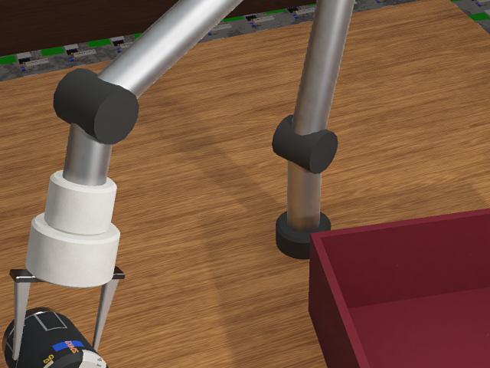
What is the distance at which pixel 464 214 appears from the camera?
1052mm

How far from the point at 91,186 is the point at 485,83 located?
2.764 ft

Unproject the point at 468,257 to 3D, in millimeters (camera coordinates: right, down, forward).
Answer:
(259, 86, 1089)

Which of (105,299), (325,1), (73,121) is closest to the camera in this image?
(73,121)

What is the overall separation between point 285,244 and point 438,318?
0.683ft

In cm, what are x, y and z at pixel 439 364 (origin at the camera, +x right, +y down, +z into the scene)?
(21.4, 19.9, 103.2)

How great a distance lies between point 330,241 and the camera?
103.3 cm

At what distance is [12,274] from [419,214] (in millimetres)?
585

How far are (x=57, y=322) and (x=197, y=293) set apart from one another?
0.810ft

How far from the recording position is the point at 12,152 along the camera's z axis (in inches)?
54.11

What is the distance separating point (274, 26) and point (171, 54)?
2.510 m

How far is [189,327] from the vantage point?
108.8cm

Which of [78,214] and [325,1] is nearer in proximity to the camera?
[78,214]

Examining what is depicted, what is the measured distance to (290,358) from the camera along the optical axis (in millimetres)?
1048

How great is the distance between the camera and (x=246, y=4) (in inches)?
132.88

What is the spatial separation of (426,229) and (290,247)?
0.618 ft

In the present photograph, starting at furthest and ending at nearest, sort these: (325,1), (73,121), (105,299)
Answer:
(325,1) > (105,299) > (73,121)

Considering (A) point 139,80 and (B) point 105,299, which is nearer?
(A) point 139,80

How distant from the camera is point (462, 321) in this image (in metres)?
1.082

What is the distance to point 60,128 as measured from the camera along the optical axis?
1421 mm

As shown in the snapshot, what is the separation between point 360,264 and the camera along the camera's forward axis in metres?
1.062

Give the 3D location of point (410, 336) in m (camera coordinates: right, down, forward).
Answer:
(0.188, 0.174, 1.065)
